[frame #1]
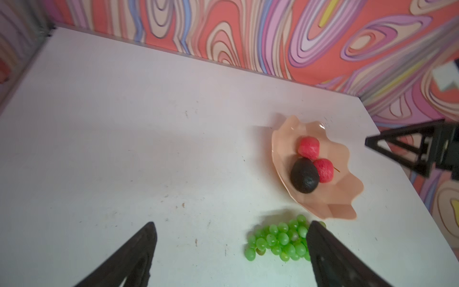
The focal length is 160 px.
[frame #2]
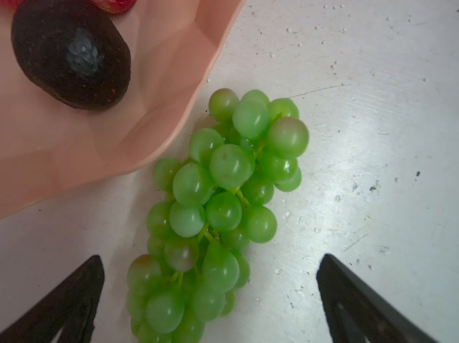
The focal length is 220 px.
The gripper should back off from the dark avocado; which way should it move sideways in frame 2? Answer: Right.
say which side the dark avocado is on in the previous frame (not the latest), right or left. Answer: Right.
